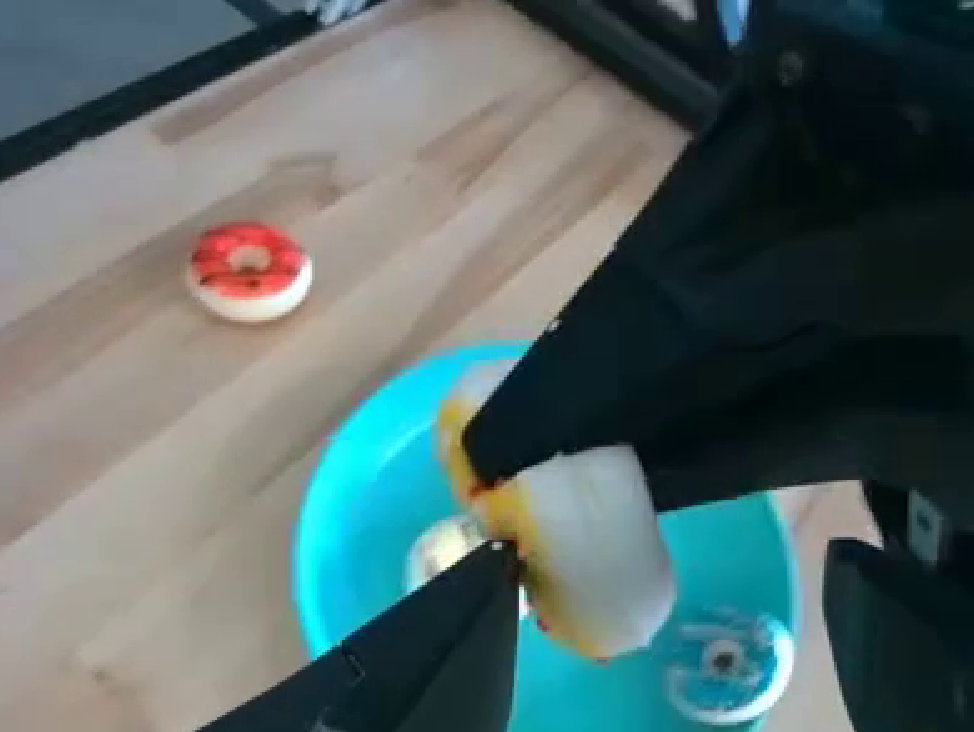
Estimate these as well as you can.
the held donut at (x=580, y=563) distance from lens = 0.108 m
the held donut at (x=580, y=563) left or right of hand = Left
